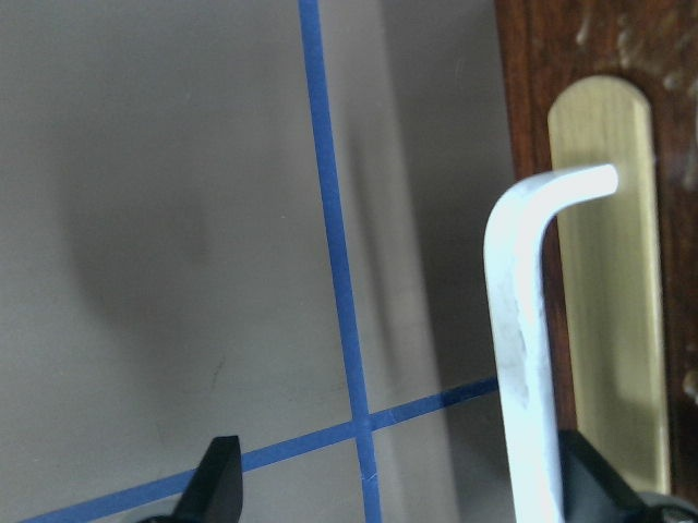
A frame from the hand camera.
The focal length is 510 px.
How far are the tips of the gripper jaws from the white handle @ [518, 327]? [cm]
5.9
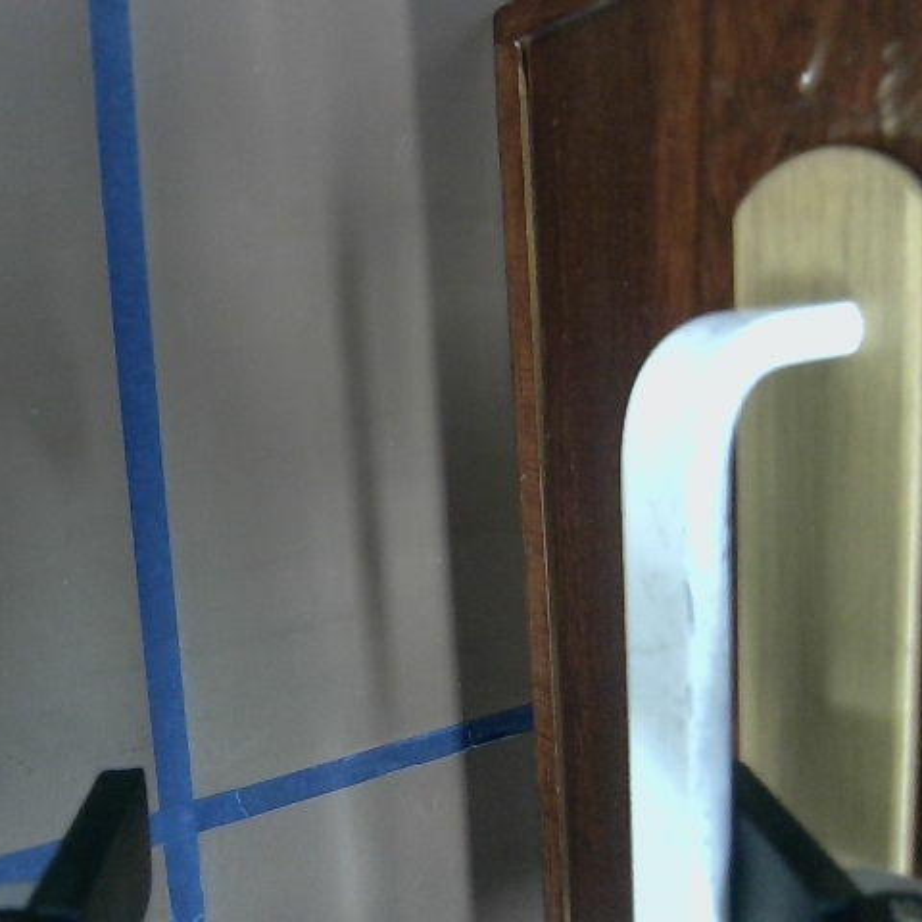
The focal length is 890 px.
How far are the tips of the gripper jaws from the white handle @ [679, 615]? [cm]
5.8
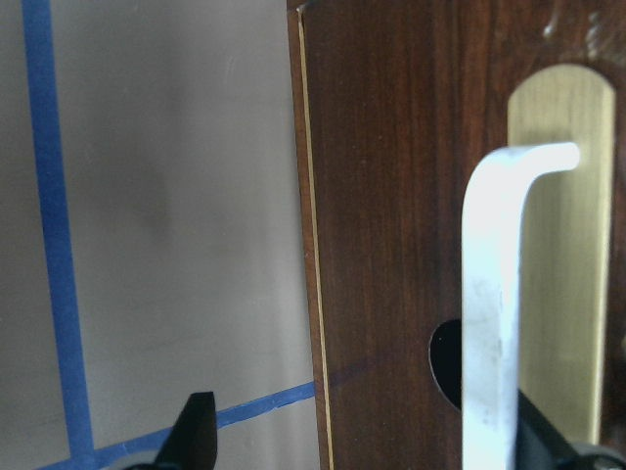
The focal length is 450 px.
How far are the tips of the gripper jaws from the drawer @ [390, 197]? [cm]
8.6
